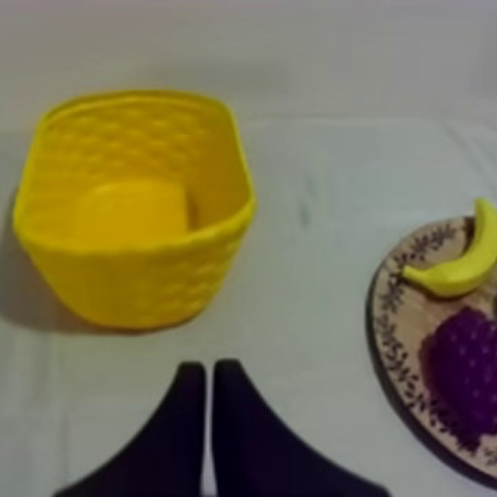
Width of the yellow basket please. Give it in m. 0.187 m
